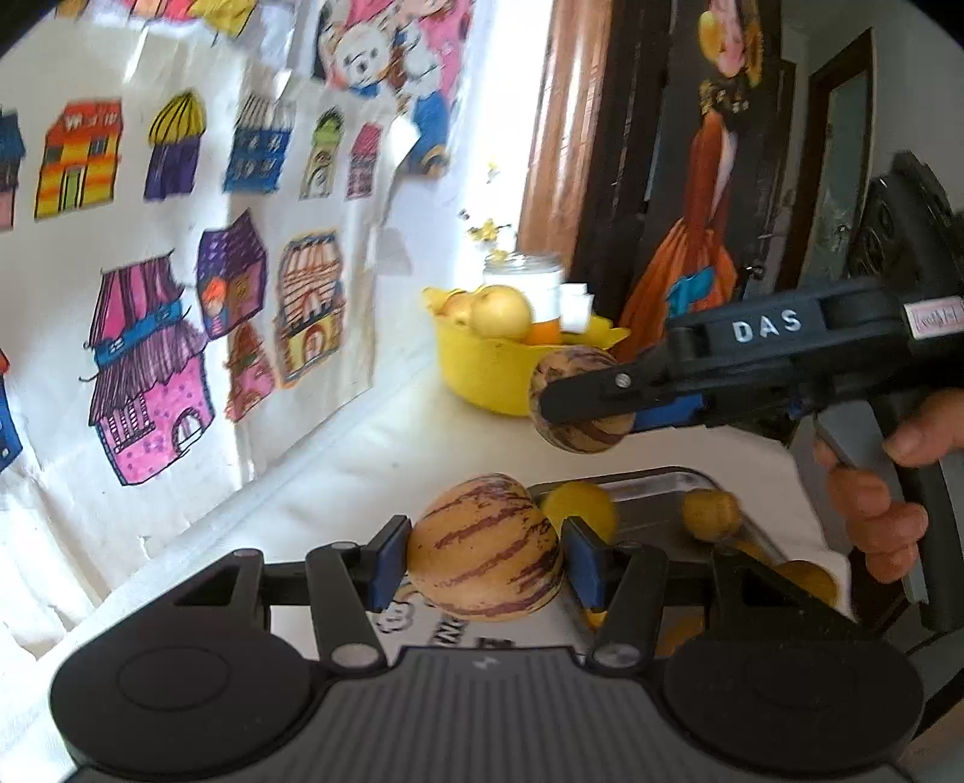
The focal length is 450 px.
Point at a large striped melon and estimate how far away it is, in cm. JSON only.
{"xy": [483, 550], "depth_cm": 12.1}
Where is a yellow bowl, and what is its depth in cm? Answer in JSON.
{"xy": [490, 373], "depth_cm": 42.3}
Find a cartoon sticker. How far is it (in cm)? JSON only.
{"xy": [152, 409], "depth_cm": 18.4}
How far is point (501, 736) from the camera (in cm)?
4.4
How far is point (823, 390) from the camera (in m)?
0.138
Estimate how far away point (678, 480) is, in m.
0.387
